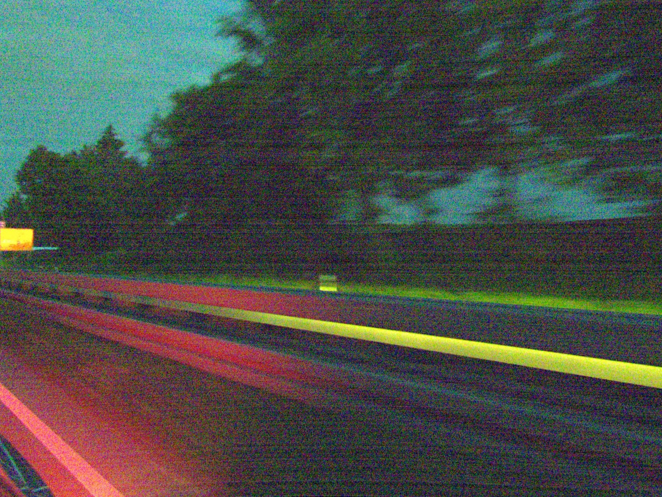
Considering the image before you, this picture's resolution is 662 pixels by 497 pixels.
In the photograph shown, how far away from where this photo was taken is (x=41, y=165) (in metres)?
46.1

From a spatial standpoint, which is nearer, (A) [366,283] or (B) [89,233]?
(A) [366,283]

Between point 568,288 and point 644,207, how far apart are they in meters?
3.62

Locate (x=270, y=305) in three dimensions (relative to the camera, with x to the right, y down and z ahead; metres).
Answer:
(-2.13, 1.94, 14.63)

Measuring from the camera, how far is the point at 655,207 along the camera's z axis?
13.4m

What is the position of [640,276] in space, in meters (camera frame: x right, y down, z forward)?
(9.97, 0.86, 13.23)

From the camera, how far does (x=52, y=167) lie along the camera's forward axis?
159ft

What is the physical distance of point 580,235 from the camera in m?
16.5

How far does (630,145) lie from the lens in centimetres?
1399

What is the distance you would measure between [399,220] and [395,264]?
288cm

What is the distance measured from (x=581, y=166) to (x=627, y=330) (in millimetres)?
7630

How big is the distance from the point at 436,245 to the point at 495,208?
3145 millimetres

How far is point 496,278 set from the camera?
52.6 ft

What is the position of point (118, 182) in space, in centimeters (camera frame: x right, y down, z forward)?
(-1854, -561, 3608)

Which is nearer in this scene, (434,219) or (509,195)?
(509,195)

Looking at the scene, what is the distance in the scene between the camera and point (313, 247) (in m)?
22.8

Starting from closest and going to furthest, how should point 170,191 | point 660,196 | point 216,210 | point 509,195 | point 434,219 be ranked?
point 660,196 → point 509,195 → point 434,219 → point 216,210 → point 170,191

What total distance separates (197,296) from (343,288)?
6847 mm

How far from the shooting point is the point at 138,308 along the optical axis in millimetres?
12598

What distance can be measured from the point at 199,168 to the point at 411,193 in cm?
1642

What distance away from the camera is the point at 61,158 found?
158 feet

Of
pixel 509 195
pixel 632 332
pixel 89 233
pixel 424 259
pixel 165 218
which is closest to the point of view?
pixel 632 332
